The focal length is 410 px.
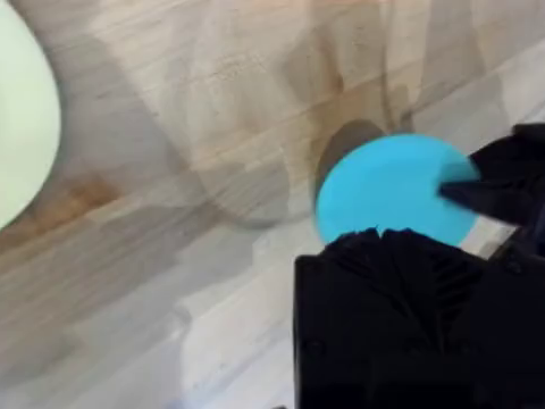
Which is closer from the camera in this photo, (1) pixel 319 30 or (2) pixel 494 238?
(1) pixel 319 30

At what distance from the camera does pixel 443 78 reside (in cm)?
35.5

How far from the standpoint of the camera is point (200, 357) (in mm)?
265

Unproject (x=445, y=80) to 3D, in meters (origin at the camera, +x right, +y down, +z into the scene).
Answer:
(0.152, -0.109, 0.359)

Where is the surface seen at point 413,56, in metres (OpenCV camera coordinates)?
(0.111, -0.116, 0.322)

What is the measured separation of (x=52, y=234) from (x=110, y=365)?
83 mm

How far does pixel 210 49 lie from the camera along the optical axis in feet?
0.704

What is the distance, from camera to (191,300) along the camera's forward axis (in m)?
0.249

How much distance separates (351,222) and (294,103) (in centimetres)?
9.5

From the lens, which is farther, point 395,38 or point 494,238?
point 494,238

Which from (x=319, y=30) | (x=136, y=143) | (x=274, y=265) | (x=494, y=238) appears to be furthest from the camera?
(x=494, y=238)

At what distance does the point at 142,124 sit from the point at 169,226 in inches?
2.23

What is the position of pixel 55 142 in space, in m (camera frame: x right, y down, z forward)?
(-0.090, -0.026, 0.174)

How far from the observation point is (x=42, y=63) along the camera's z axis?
0.163 m

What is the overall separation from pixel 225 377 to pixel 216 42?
21.4 centimetres

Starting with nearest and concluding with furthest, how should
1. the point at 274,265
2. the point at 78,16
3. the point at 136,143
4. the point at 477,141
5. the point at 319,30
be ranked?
the point at 78,16
the point at 136,143
the point at 319,30
the point at 274,265
the point at 477,141

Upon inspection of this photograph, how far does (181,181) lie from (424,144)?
154mm

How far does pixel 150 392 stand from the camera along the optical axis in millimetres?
249

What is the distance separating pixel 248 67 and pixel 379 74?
11.8cm

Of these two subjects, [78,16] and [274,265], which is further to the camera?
[274,265]

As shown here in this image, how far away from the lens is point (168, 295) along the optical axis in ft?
0.781

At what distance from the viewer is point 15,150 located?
0.168 m

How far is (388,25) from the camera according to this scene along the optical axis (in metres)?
0.295
